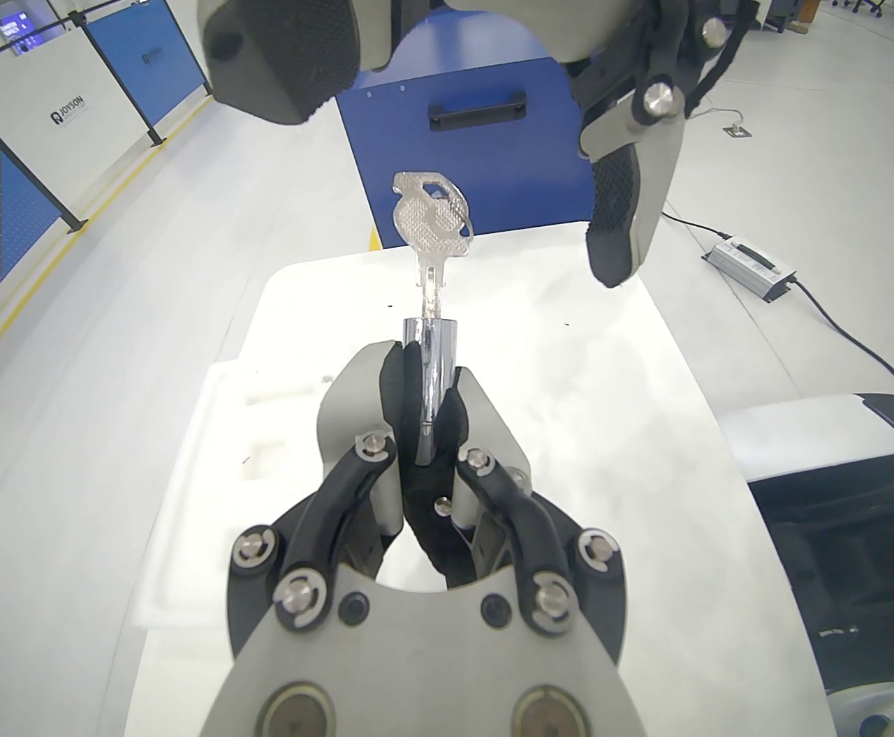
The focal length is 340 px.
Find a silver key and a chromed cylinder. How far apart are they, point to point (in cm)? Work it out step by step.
Silver key: at (429, 223), depth ~ 11.4 cm
Chromed cylinder: at (436, 336), depth ~ 11.3 cm
Gap in the image plane ~ 3.9 cm
Depth gap = 11.4 - 11.3 = 0.1 cm
Distance = sqrt(gap in the image plane**2 + depth gap**2) = sqrt(3.9**2 + 0.1**2) = 3.9 cm
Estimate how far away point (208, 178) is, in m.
2.41
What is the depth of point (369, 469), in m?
0.08
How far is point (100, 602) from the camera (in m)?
0.90
